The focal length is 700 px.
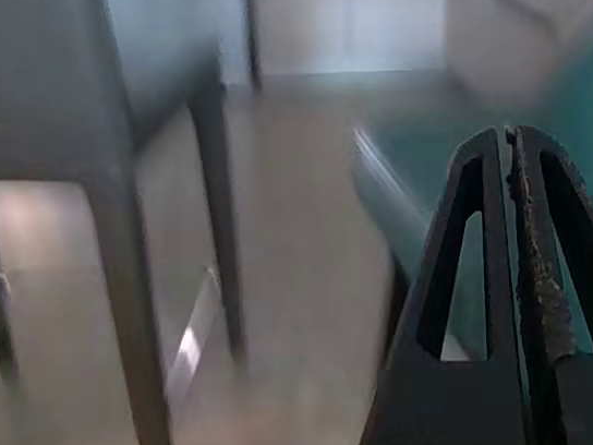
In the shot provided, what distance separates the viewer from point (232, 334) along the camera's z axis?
4.274ft

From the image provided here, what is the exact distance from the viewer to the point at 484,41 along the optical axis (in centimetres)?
216.5

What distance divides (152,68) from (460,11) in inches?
69.37

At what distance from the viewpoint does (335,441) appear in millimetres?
1108

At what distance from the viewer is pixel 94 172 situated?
70.7 centimetres

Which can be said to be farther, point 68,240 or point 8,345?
point 68,240

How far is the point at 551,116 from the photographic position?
0.30m

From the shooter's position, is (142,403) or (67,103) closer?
(67,103)

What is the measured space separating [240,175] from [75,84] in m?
1.28

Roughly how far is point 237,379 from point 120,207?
598 millimetres

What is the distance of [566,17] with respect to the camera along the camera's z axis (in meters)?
1.56

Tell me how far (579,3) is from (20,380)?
4.411ft

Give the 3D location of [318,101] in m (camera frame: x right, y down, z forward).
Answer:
(0.089, -0.411, 2.411)

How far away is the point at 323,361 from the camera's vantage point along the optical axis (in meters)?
1.27

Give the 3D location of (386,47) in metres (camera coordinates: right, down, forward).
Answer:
(0.350, -0.667, 2.630)

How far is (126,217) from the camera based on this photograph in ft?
2.42

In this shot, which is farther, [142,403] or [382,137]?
[142,403]

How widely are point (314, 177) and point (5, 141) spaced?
1255mm

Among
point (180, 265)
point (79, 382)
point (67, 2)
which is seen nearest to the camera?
point (67, 2)

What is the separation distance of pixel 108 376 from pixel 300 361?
314 mm

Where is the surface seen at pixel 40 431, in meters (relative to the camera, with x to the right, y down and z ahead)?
(-0.372, 0.313, 1.187)

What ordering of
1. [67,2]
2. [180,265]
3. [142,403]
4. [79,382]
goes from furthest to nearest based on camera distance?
[180,265]
[79,382]
[142,403]
[67,2]

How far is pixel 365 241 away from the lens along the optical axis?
5.266 ft
